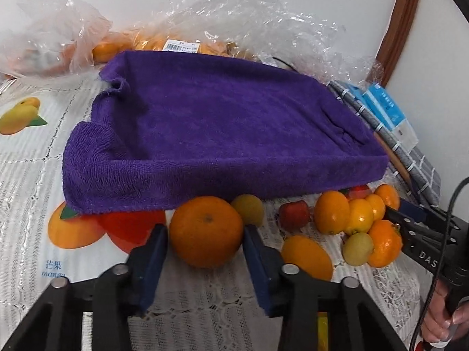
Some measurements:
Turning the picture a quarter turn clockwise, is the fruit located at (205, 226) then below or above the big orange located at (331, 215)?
above
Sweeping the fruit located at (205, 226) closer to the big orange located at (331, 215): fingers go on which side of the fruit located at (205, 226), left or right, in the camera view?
left
